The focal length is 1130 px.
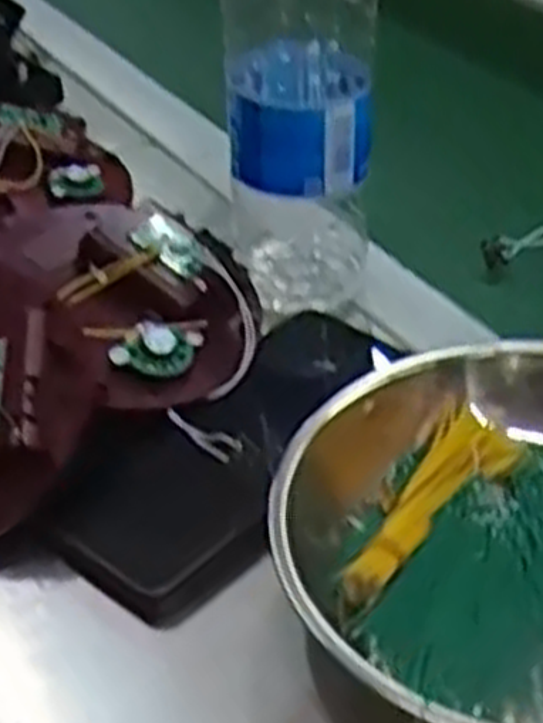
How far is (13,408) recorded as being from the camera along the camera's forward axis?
16.36 inches

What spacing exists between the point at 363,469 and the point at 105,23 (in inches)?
34.98

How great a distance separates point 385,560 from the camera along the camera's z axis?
39.0 cm

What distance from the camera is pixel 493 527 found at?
0.399m

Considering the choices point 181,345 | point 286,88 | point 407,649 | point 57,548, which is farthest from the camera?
point 286,88

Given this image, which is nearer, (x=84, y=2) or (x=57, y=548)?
(x=57, y=548)

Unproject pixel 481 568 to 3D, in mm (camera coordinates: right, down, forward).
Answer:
(73, 72, 387)

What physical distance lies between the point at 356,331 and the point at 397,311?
2.4cm

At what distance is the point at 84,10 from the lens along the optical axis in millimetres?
1179

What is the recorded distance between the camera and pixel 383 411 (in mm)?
431

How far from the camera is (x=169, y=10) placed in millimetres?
1180

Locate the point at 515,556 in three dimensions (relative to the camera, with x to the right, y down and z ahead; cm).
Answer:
(8.5, 6.8, 39.1)

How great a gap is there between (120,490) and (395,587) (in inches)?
4.56

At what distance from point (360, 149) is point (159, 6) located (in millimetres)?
744

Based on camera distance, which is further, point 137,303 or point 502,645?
point 137,303

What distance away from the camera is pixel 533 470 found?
0.426 meters

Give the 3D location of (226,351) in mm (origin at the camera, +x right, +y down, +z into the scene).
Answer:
(-19, -4, 479)

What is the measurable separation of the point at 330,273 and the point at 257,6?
0.126 metres

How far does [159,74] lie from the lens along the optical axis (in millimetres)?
1263

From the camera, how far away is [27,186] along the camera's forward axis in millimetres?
595

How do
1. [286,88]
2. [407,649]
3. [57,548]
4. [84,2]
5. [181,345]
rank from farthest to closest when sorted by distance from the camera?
[84,2], [286,88], [181,345], [57,548], [407,649]

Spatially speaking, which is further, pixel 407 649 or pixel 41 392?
pixel 41 392

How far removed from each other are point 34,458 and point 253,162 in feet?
0.527
